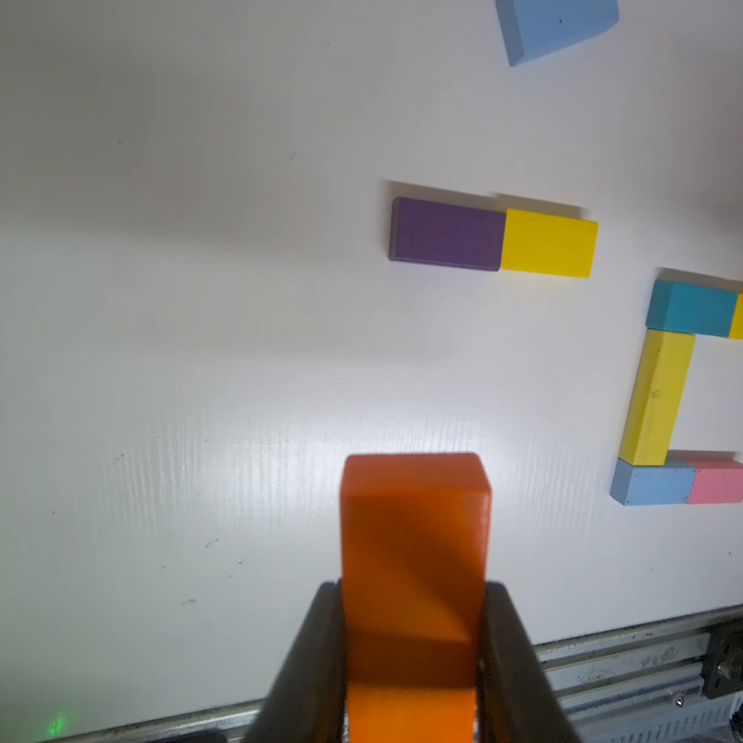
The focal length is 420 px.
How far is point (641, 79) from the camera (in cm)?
24.1
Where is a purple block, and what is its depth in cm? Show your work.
Position in the image: (436, 233)
Edge pixels: (390, 228), (503, 239)
Size in the image = sqrt((503 - 390)**2 + (239 - 228)**2) = 114 px
Real size ~ 6.0 cm
Depth = focal length * real size / size in the image = 420 * 6.0 / 114 = 22.1 cm
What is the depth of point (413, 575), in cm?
7.8
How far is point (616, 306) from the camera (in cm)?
27.1
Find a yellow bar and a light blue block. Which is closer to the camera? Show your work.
Yellow bar: at (667, 351), depth ~ 27.4 cm
Light blue block: at (543, 26), depth ~ 20.6 cm
Depths: 20.6 < 27.4
Closer to the camera: light blue block
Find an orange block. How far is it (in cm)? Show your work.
Position in the image: (415, 501)
Edge pixels: (343, 598), (483, 598)
Size in the image = 483 - 343 = 140 px
Real size ~ 2.7 cm
Depth = focal length * real size / size in the image = 420 * 2.7 / 140 = 8.1 cm
